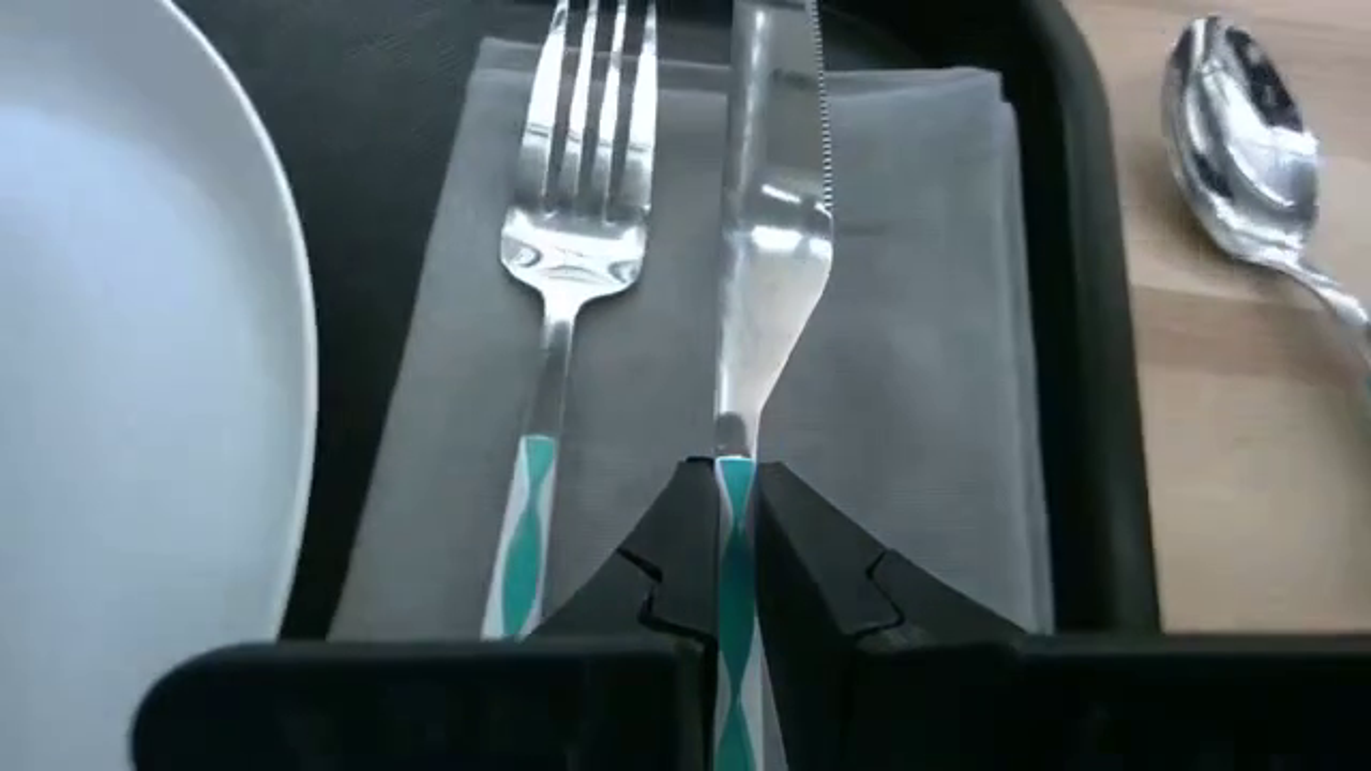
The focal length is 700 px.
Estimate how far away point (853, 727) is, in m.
0.062
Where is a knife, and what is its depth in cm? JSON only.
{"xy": [765, 236], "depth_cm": 10.3}
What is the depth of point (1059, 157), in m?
0.145
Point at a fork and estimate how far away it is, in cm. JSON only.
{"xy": [564, 225], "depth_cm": 14.1}
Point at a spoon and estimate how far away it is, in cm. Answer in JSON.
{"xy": [1254, 121], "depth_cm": 15.4}
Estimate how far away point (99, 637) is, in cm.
12.6
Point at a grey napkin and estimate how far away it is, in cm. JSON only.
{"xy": [900, 345], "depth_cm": 14.0}
